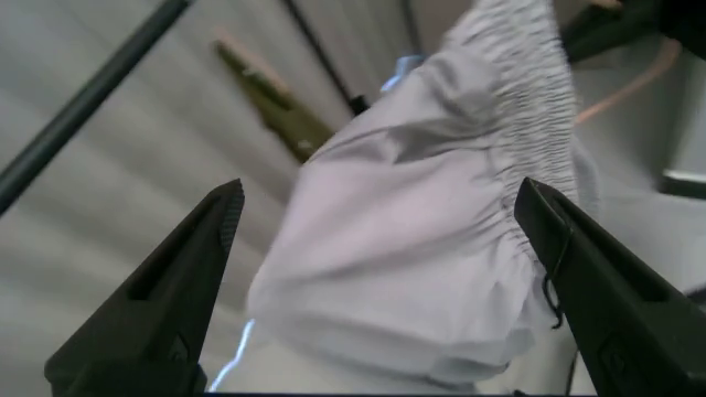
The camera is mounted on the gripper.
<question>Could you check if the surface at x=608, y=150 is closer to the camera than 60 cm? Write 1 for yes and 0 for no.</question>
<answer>0</answer>
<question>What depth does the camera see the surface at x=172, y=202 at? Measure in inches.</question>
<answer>44.7 in</answer>
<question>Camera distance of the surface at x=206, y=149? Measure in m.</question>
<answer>1.192 m</answer>
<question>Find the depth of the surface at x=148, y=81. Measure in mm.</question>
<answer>1006 mm</answer>
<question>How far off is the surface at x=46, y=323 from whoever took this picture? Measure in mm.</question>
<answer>933 mm</answer>
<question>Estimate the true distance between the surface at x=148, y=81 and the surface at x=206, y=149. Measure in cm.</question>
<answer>26.8 cm</answer>
